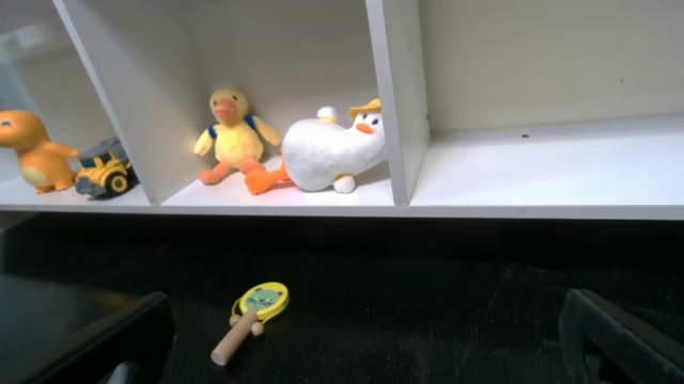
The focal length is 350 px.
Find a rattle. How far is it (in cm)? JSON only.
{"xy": [264, 300], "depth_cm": 35.0}
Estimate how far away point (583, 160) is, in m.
0.332
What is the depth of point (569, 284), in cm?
31.1
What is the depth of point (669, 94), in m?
0.381
